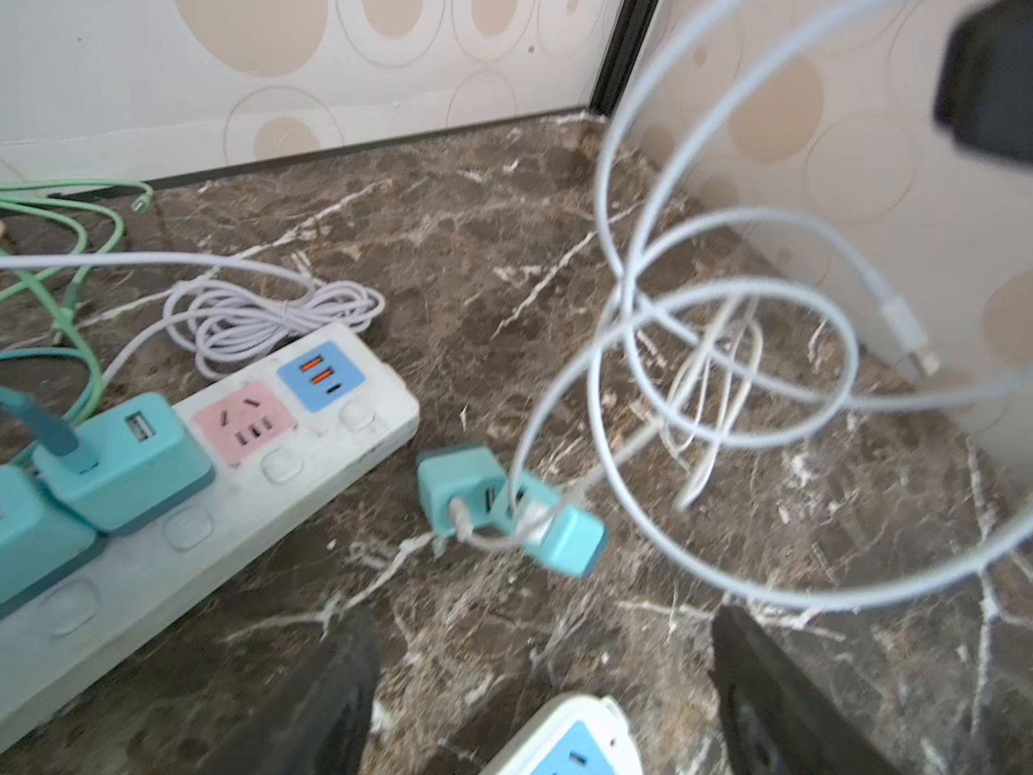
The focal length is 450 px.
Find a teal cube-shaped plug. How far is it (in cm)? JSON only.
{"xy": [151, 470], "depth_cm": 17.1}
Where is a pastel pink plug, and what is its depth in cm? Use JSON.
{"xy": [250, 417], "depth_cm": 22.8}
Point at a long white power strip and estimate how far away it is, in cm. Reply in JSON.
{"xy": [17, 666], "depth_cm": 15.9}
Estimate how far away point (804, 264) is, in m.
0.556
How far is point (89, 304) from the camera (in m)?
0.268
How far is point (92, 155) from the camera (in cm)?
32.5
